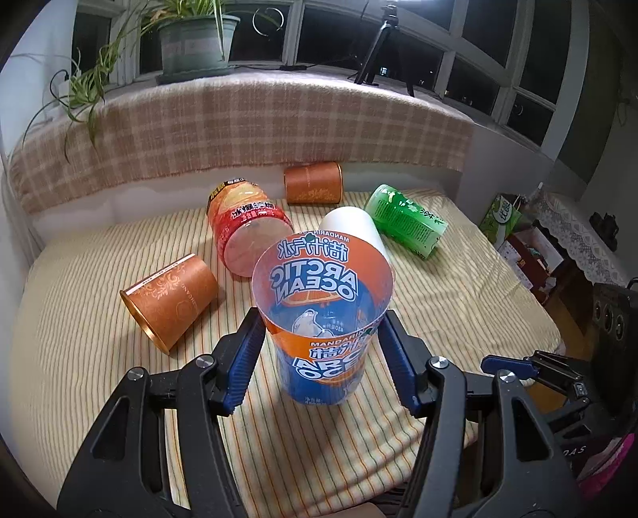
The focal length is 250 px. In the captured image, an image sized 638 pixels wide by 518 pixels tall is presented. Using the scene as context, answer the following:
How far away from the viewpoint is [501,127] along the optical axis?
132.9 centimetres

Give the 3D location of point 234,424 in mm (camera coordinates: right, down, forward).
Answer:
(-70, 142, 158)

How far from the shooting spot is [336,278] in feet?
0.445

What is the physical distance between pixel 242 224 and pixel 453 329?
263mm

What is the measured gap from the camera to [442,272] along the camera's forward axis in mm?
318

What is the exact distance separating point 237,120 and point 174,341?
277mm

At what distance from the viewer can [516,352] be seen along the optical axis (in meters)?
0.228

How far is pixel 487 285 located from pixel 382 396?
0.807 feet

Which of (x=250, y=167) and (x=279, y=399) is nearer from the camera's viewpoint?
(x=279, y=399)

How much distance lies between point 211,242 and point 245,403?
207 millimetres

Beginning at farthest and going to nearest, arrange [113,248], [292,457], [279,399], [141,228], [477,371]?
[141,228], [113,248], [477,371], [279,399], [292,457]

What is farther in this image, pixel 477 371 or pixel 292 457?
pixel 477 371

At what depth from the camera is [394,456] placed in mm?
145

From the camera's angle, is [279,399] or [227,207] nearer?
[279,399]

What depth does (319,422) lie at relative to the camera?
0.171 meters

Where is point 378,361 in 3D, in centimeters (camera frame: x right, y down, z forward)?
(5.8, 10.6, 21.8)

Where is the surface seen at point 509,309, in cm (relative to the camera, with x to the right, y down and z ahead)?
(28.4, 8.4, 27.9)

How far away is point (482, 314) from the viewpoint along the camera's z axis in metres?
0.266

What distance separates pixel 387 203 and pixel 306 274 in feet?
0.753

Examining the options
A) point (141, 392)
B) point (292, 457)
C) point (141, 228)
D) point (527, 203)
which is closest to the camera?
point (141, 392)

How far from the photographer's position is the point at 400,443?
15.4cm

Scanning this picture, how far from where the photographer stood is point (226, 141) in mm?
300

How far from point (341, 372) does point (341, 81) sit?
41.3 centimetres
